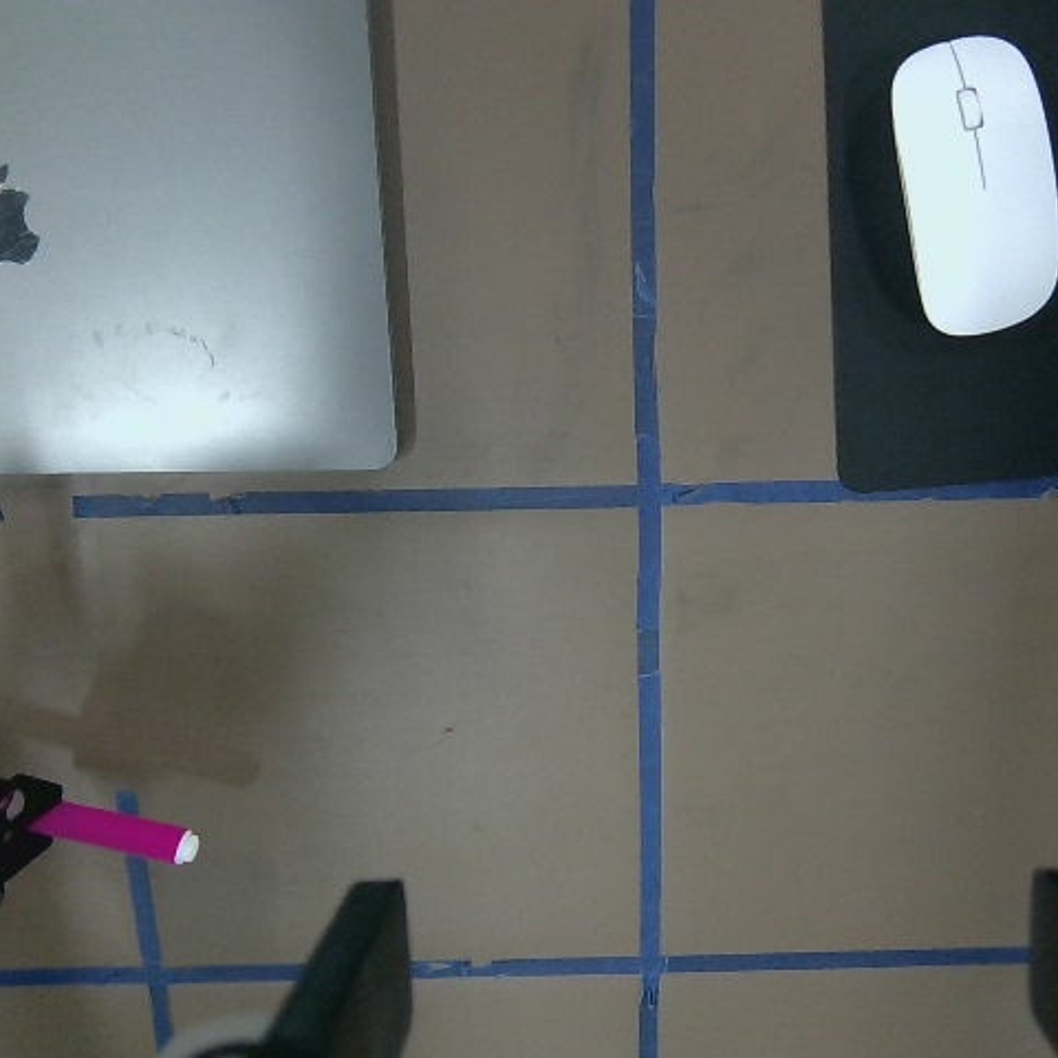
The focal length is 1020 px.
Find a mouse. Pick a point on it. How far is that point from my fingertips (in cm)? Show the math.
Where the fingertips would meet: pixel (714, 905), depth ≈ 16.0 cm
Mouse: pixel (968, 104), depth ≈ 38.6 cm
Forward = object depth - fingertip depth = 38.6 - 16.0 = 22.6 cm
Right of the fingertips ≈ 11.2 cm
Down from the fingertips ≈ -21.9 cm
Distance = √(forward² + right² + down²) = √(22.6² + 11.2² + (-21.9)²) = 33.4 cm
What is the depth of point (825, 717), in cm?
47.6
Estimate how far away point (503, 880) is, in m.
0.495
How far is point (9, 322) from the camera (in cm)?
41.5
